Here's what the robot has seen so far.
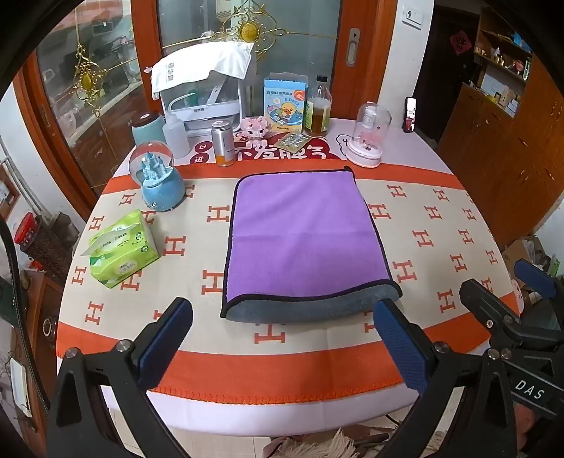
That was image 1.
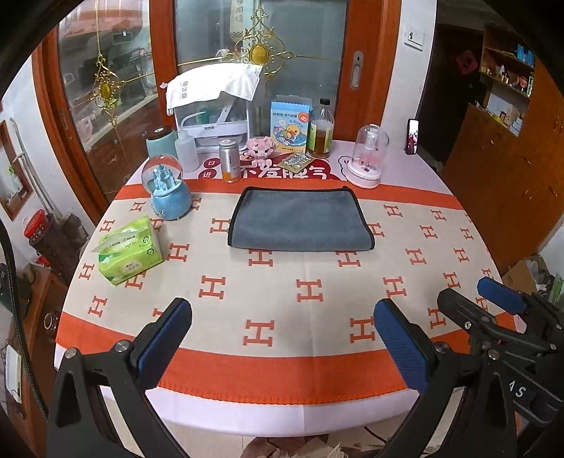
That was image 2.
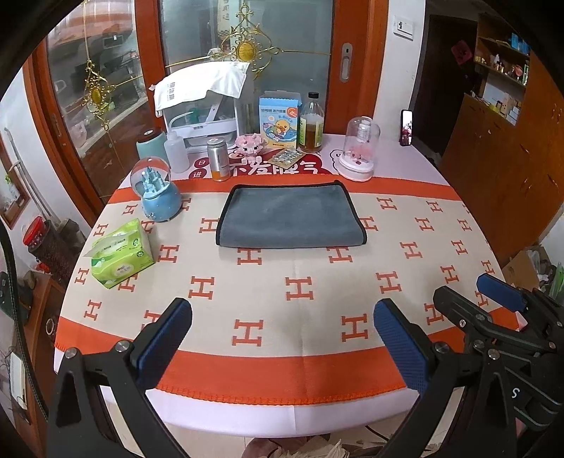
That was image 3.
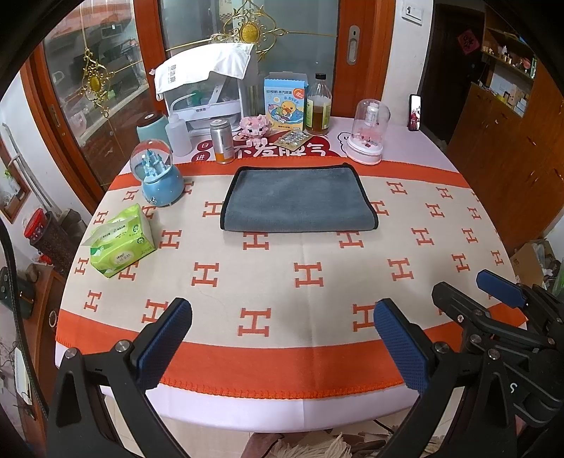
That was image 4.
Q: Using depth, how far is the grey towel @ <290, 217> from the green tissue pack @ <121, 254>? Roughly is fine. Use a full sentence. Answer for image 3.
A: distance from the grey towel @ <290, 217> to the green tissue pack @ <121, 254> is roughly 354 millimetres
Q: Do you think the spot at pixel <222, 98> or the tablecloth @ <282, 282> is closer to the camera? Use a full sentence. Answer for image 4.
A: The nearer to the camera, of the spot at pixel <222, 98> and the tablecloth @ <282, 282>, is the tablecloth @ <282, 282>.
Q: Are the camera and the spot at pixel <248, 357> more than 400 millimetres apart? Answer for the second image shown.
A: No
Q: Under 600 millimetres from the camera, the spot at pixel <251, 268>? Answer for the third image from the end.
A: Yes
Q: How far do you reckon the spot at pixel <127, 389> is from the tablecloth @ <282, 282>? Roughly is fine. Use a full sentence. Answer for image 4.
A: The spot at pixel <127, 389> and the tablecloth @ <282, 282> sit about 305 millimetres from each other.
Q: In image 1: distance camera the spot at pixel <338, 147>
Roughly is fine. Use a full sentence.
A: The camera sees the spot at pixel <338, 147> at a depth of 591 millimetres.
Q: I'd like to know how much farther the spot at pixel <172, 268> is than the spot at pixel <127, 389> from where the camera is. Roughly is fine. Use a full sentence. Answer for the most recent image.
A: The distance from the camera to the spot at pixel <172, 268> minus the distance to the spot at pixel <127, 389> comes out to 312 millimetres.
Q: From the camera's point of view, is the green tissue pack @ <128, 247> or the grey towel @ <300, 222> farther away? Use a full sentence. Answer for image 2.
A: When the grey towel @ <300, 222> and the green tissue pack @ <128, 247> are compared by camera distance, the farther is the grey towel.
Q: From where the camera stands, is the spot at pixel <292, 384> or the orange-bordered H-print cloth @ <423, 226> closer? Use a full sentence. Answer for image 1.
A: For the spot at pixel <292, 384> versus the orange-bordered H-print cloth @ <423, 226>, closer to the camera is the spot at pixel <292, 384>.
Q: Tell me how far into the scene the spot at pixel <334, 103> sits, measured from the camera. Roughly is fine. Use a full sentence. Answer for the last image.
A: The distance between the lens and the spot at pixel <334, 103> is 688 millimetres.
